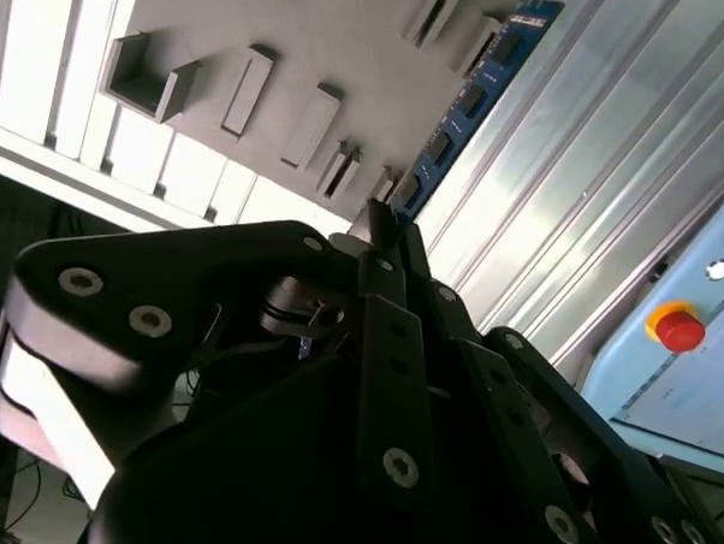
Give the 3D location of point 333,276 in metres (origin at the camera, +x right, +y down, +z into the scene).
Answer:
(-0.007, 0.001, 0.114)

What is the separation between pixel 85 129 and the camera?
1.059 ft

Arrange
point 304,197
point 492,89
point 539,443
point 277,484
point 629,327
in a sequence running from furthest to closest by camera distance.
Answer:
1. point 629,327
2. point 304,197
3. point 492,89
4. point 539,443
5. point 277,484

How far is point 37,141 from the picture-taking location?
32.7cm

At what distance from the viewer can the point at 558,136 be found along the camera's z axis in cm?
32.4

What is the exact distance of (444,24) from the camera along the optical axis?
28.4 centimetres

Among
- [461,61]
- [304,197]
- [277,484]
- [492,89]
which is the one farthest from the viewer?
[304,197]

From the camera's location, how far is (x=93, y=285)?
2.85 inches

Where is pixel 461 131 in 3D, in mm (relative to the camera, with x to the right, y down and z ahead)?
(31, -44, 150)

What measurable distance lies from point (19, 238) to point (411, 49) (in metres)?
1.344

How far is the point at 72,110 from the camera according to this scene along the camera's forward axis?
0.316 metres

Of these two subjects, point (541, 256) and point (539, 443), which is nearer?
point (539, 443)

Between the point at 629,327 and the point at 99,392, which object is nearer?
the point at 99,392

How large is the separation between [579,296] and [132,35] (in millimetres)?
373

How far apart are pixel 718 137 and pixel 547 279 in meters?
0.147

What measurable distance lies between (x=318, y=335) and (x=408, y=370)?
31 millimetres

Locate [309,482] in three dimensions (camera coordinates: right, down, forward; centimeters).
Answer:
(-0.7, 2.9, 6.4)

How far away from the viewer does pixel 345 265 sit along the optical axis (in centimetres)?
11.9

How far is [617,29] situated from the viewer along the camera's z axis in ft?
0.954

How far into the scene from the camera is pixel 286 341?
0.356 feet

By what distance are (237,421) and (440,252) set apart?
12.43 inches

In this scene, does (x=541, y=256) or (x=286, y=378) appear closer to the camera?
(x=286, y=378)
